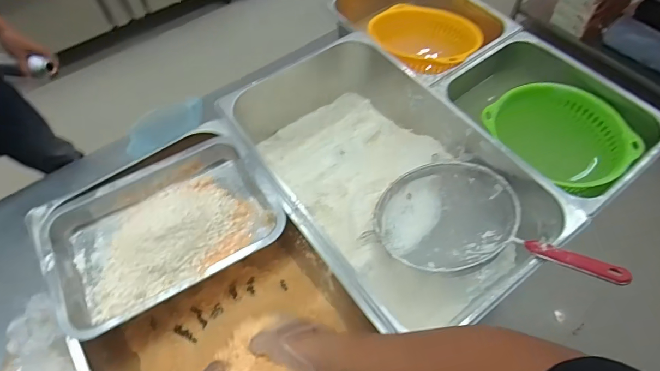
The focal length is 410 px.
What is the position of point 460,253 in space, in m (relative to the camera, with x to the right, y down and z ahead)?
(0.203, 0.107, 0.641)

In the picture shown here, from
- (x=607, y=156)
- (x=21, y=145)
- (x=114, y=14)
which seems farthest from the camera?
(x=114, y=14)

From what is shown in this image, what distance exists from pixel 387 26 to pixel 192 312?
67.9cm

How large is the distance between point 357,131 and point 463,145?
22.6 cm

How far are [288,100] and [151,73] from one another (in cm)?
168.1

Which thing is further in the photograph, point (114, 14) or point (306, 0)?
point (306, 0)

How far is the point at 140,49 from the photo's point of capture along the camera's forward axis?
7.441 feet

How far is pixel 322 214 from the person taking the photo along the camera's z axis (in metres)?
0.734

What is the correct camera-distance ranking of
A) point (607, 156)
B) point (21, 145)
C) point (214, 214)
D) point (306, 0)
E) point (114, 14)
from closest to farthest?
point (214, 214) < point (607, 156) < point (21, 145) < point (114, 14) < point (306, 0)

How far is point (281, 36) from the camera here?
213.5cm

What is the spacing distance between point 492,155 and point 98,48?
2234mm

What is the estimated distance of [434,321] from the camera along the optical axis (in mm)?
664

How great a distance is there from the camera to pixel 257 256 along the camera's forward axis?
2.291ft

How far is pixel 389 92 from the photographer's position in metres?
0.789

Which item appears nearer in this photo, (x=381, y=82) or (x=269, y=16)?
(x=381, y=82)

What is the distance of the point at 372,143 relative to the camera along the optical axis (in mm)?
818

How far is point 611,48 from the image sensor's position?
6.214ft

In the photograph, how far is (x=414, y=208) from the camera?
71.9 cm

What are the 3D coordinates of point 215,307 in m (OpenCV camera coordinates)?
(-0.186, 0.199, 0.670)

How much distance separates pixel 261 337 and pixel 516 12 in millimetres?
2087

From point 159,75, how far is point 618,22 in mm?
2208

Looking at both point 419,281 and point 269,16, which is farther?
point 269,16

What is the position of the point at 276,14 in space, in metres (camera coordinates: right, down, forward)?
(-0.292, -0.929, 2.236)
